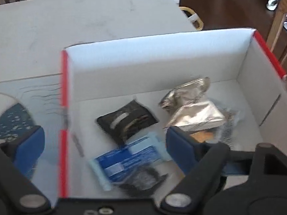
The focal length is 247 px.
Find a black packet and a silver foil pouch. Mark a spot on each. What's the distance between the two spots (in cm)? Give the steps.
Black packet: at (127, 122), depth ≈ 31.8 cm
Silver foil pouch: at (191, 107), depth ≈ 30.9 cm
Gap across the image ≈ 8.7 cm
Depth gap = 31.8 - 30.9 = 0.9 cm
Straight-line distance = √(gap across the image² + depth gap²) = √(8.7² + 0.9²) = 8.7 cm
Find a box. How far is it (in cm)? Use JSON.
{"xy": [173, 67], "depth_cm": 35.4}
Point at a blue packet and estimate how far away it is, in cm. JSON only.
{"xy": [128, 160], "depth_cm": 29.7}
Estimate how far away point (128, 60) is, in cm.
33.8
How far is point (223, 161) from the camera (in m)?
0.076
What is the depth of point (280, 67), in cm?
26.1
